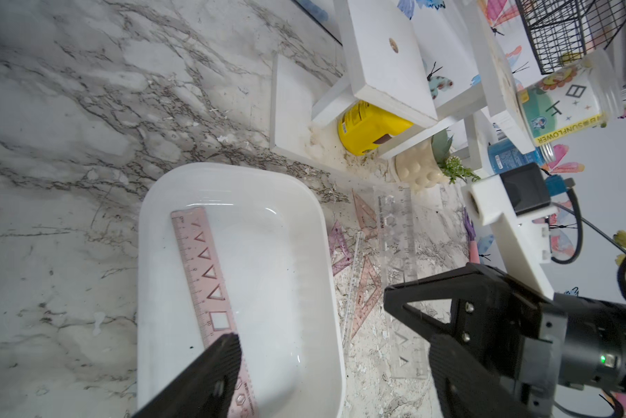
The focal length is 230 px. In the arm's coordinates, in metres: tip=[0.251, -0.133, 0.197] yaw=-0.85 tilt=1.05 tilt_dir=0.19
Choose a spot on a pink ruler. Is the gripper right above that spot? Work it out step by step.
Pink ruler: pixel (214, 314)
Where the gripper would land: (207, 326)
Error right in the picture: about 0.005 m
Error up in the picture: about 0.010 m
Picture right, in the arm's axes = (cos(yaw), sin(yaw)) = (cos(-0.85), sin(-0.85)) = (0.660, -0.751)
Picture up, in the arm's axes = (-sin(yaw), cos(yaw)) = (0.751, 0.660)
Move = error right * picture right + error up * picture up = 0.005 * (0.660, -0.751) + 0.010 * (0.751, 0.660) = (0.011, 0.003) m
New position = tip + move = (0.251, -0.133) + (0.011, 0.003) = (0.262, -0.130) m
Distance to move = sqrt(0.011^2 + 0.003^2) = 0.011 m
Lined up (within 0.02 m)? 0.011 < 0.02, so yes
